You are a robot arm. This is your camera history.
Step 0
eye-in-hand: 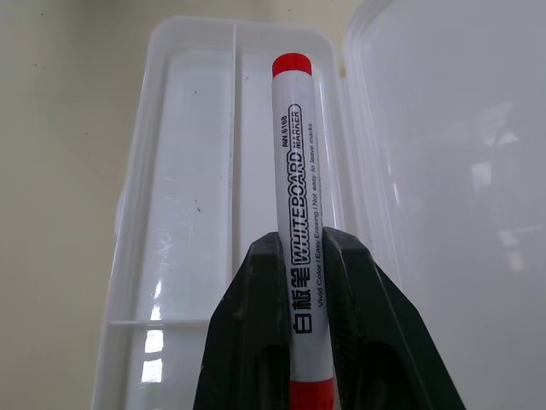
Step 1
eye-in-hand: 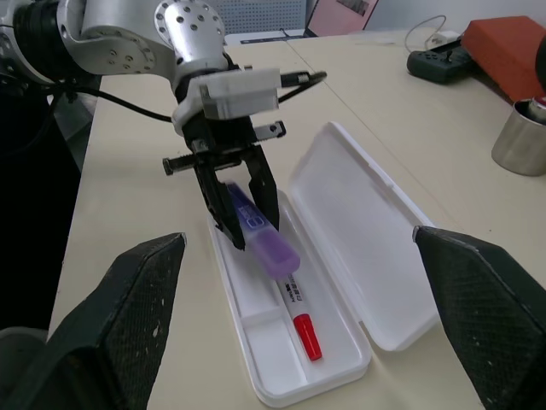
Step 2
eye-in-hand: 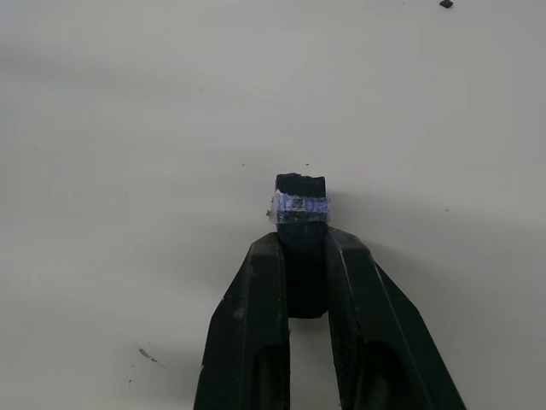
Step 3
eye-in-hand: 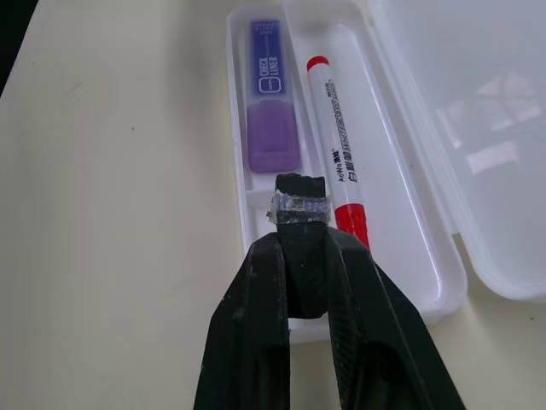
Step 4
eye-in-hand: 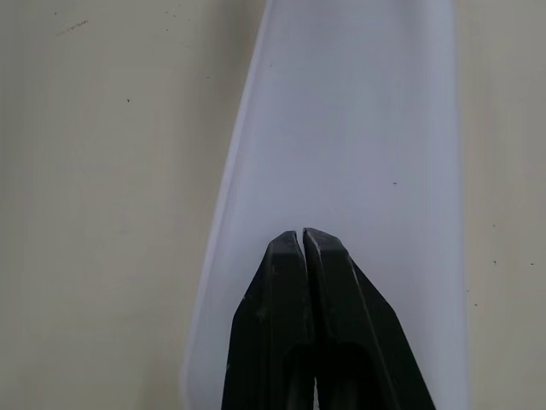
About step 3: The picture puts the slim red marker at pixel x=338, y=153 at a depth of 168 millimeters.
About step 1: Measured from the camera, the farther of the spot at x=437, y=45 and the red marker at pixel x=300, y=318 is the spot at x=437, y=45.
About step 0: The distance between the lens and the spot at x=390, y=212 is 131 millimeters.
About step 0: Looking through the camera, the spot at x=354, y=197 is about 140 millimeters away.
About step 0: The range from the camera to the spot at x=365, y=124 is 147 millimeters.
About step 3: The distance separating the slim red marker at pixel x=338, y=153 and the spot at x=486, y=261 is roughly 80 millimeters.
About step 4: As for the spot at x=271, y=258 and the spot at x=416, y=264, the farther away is the spot at x=416, y=264.
